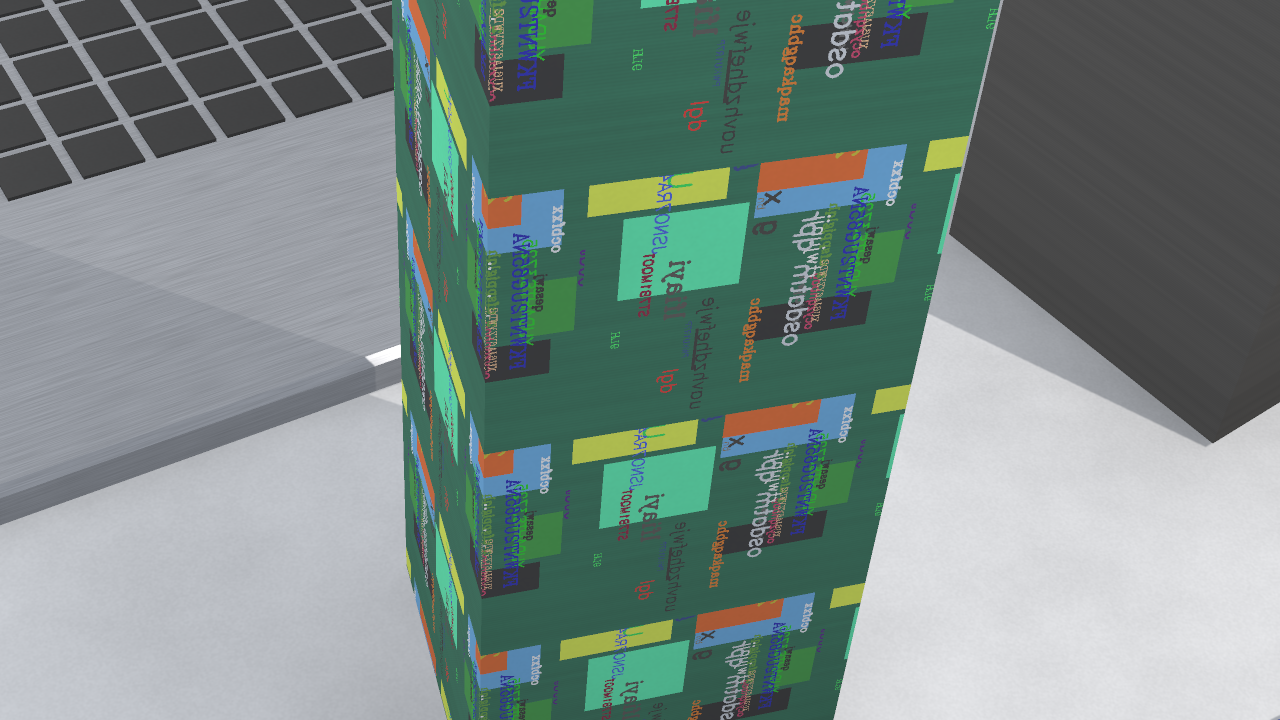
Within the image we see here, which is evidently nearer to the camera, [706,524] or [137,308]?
[706,524]

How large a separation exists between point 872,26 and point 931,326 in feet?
0.757

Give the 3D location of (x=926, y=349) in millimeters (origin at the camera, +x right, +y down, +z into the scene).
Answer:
(70, -3, 477)

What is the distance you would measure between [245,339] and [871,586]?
0.501ft

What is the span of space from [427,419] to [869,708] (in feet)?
0.378

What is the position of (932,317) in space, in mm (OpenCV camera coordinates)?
(73, -11, 485)

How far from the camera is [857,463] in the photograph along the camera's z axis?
32.3 cm

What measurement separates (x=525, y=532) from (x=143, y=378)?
6.17 inches

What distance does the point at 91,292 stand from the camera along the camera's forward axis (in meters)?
0.454

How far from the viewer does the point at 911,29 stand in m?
0.261

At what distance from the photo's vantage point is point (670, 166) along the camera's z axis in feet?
0.871

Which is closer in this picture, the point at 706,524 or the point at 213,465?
the point at 706,524

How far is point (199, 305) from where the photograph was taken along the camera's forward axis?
0.453 metres

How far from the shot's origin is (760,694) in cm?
36.3

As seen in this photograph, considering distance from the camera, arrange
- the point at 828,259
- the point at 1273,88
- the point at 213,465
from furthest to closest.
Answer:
the point at 213,465 → the point at 1273,88 → the point at 828,259

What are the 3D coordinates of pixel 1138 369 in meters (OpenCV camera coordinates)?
(0.120, 0.002, 0.468)

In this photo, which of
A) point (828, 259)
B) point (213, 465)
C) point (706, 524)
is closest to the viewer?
point (828, 259)

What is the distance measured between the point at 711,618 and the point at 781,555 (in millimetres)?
18

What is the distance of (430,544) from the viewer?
37.2 centimetres

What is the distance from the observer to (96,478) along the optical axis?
0.421m

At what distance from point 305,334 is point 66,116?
0.338ft

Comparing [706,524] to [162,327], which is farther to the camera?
[162,327]

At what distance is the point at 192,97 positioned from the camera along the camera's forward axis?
0.510 metres
